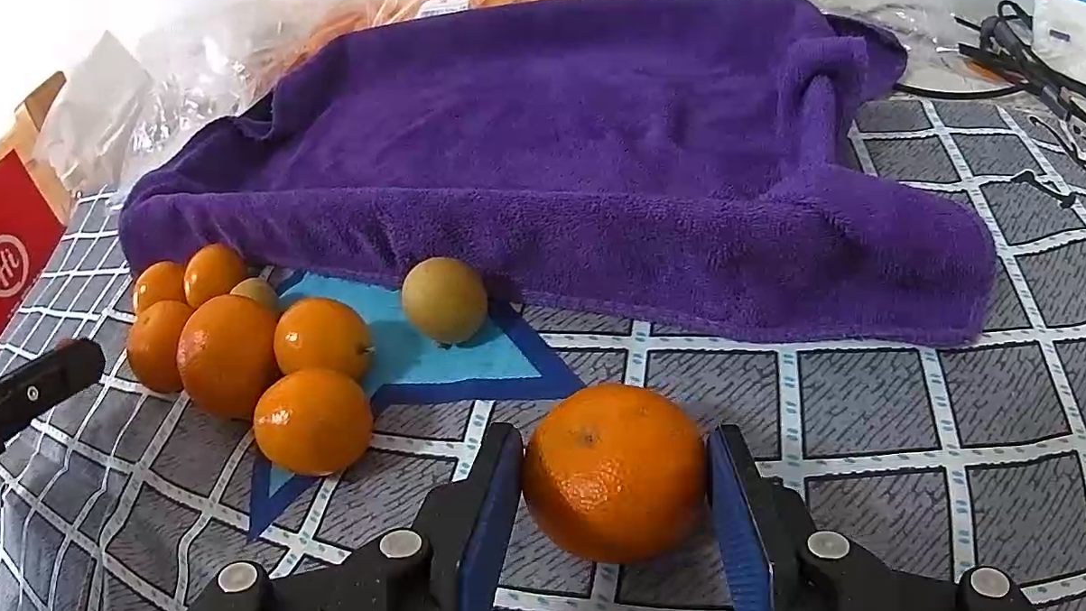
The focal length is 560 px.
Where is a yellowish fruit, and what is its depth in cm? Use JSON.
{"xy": [445, 300], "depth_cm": 16.0}
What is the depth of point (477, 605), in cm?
7.2
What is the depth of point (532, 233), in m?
0.16
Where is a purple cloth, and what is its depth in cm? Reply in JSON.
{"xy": [635, 157], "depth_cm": 21.5}
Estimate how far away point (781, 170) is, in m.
0.20
